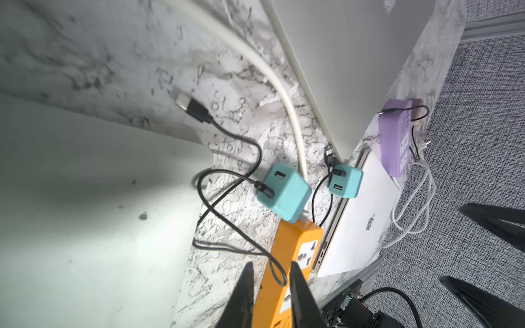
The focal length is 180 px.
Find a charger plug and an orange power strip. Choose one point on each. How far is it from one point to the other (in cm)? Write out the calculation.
Charger plug: pixel (285, 181), depth: about 15.7 cm
Orange power strip: pixel (298, 237), depth: about 18.8 cm
Gap in the image plane: about 5.8 cm
Depth gap = 18.8 - 15.7 = 3.1 cm
Straight-line distance = sqrt(gap in the image plane^2 + depth gap^2) = sqrt(5.8^2 + 3.1^2) = 6.6 cm
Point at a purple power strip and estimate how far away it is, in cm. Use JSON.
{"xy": [394, 122], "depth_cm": 29.1}
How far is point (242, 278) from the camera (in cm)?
7.9
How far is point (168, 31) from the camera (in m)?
0.098
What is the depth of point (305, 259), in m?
0.209
